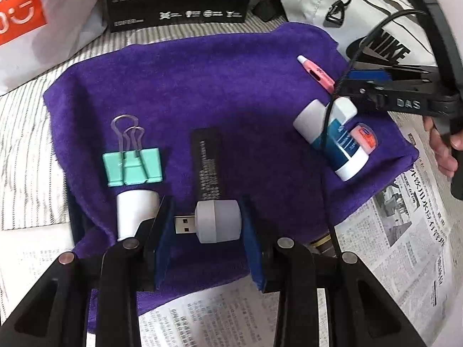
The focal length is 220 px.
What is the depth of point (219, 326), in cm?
11.9
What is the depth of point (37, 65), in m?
0.19
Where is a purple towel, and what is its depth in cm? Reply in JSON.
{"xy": [211, 84], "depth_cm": 21.9}
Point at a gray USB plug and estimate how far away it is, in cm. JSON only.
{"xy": [216, 221], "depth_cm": 10.1}
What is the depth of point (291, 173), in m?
0.18
